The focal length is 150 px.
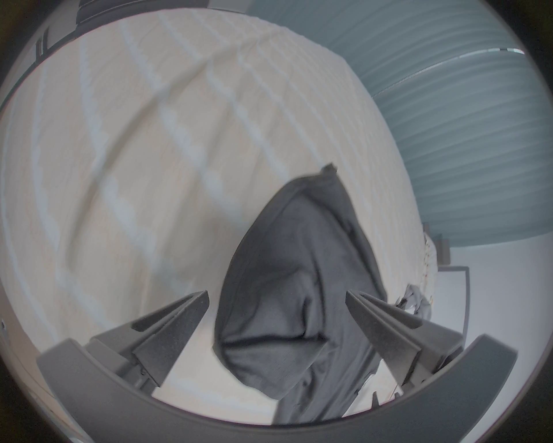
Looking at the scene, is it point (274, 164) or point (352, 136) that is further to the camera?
point (352, 136)

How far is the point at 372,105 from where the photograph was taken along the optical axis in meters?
0.584

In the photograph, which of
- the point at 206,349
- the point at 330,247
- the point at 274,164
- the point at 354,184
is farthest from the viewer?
the point at 354,184

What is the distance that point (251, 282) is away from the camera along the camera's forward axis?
0.131 m

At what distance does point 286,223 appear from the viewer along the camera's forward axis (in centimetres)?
16.1

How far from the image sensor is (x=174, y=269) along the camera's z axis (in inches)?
3.92

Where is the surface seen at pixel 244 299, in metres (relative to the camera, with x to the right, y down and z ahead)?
(-0.028, 0.072, 0.126)

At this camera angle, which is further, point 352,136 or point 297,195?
point 352,136

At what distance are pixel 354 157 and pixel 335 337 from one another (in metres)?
0.340

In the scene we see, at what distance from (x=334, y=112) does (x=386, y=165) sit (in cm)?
31.3

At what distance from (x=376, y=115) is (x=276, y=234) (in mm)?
887

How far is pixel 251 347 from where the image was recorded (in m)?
0.118

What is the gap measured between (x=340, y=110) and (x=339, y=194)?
0.260 meters

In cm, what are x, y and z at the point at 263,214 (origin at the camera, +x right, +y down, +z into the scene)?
(-1.2, -0.6, 14.7)

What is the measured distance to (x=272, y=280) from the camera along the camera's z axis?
0.463 ft

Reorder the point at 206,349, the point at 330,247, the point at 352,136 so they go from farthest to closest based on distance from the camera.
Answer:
1. the point at 352,136
2. the point at 330,247
3. the point at 206,349

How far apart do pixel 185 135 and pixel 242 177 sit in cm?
6.8

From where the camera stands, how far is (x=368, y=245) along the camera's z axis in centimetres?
24.6

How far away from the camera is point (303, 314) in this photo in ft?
0.514

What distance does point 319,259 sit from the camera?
7.21 inches

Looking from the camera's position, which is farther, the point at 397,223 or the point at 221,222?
the point at 397,223

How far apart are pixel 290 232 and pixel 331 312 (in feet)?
0.430

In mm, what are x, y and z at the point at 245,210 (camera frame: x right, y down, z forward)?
(-28, -9, 139)
